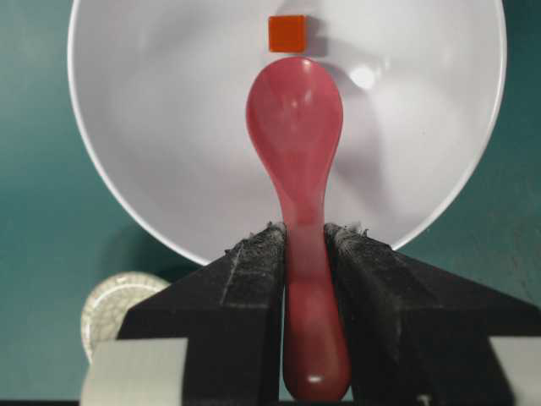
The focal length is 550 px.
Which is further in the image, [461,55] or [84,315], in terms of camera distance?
[84,315]

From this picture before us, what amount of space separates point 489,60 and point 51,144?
214 millimetres

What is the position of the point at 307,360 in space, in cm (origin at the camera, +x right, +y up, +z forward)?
(0.9, -3.3, 12.0)

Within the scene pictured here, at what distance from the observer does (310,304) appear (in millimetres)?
131

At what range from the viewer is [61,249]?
0.982 ft

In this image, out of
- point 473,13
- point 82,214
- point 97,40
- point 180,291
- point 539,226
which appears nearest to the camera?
point 180,291

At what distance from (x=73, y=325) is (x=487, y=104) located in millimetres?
242

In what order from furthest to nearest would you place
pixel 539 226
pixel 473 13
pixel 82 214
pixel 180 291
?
pixel 82 214 > pixel 539 226 > pixel 473 13 > pixel 180 291

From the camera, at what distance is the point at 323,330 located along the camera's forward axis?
125 mm

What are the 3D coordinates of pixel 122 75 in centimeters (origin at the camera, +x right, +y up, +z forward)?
(-6.0, 5.6, 22.7)

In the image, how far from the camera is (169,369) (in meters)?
0.074

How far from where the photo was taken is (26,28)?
0.908ft

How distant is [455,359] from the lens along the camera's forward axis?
0.076 meters

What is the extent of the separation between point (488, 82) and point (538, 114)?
74mm

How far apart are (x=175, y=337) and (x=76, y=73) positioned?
160 millimetres

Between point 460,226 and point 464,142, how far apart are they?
7.8 cm

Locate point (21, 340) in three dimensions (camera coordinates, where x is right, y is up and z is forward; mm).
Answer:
(-141, -74, 316)

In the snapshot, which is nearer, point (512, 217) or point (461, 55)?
point (461, 55)

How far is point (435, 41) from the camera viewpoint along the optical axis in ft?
0.700

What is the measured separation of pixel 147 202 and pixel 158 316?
140 mm

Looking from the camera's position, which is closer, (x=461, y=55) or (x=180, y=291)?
(x=180, y=291)

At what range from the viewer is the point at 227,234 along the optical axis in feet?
0.744

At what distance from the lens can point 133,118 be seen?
0.755 feet
